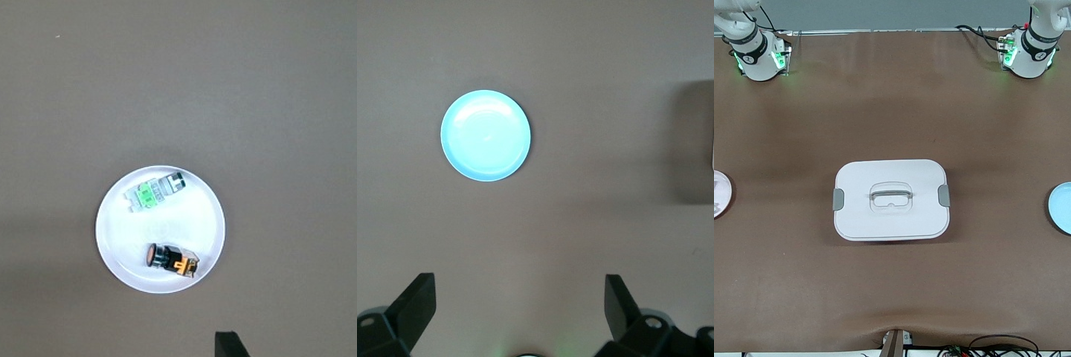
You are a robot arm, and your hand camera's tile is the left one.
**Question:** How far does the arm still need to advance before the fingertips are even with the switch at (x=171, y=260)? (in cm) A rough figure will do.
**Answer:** About 41 cm.

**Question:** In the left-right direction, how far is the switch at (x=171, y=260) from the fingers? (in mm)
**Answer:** Right: 88 mm.

